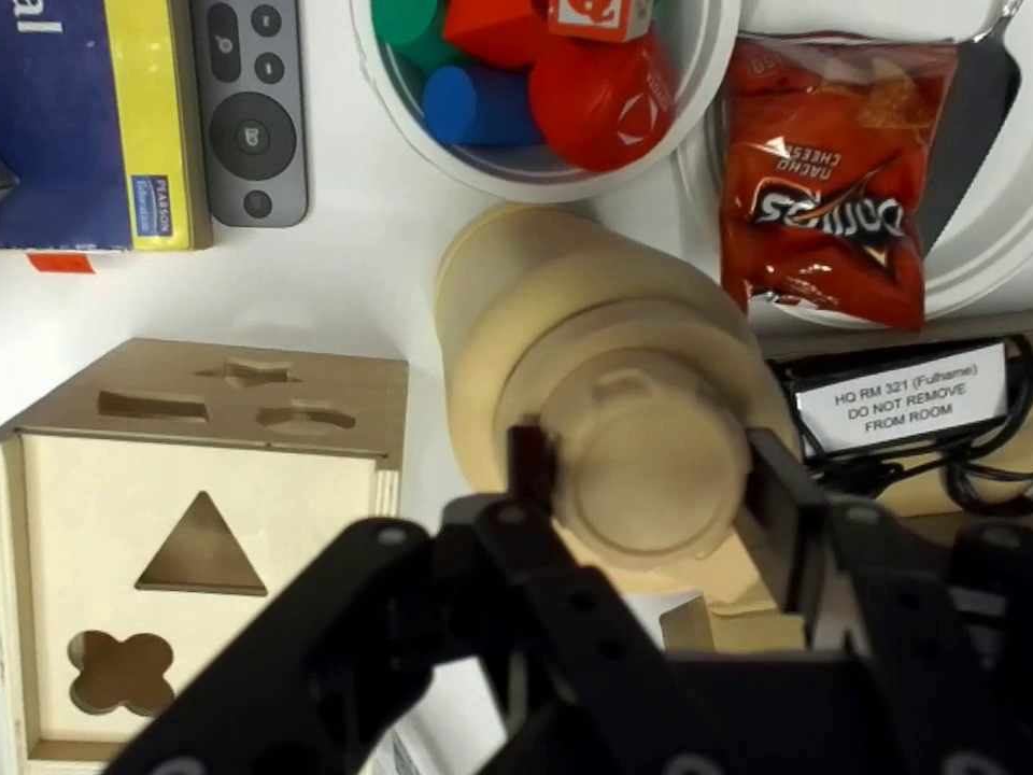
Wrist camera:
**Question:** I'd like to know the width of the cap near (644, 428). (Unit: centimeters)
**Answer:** 3.6 cm

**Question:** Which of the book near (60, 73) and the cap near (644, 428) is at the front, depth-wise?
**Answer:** the cap

